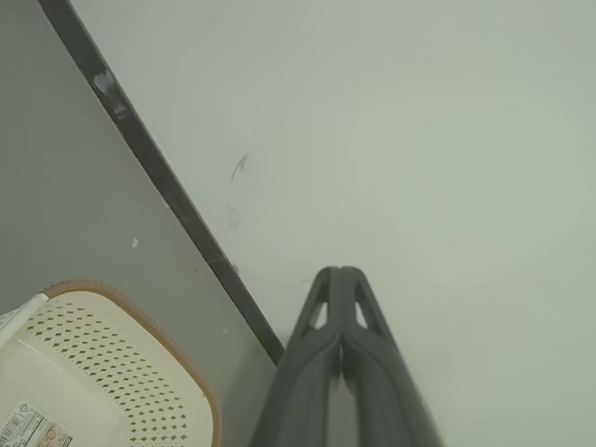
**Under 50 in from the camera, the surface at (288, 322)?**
yes

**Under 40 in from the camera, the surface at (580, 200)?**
yes

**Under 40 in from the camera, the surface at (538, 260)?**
yes

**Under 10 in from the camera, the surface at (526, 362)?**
no

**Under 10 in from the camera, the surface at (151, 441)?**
no

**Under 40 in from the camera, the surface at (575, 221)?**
yes

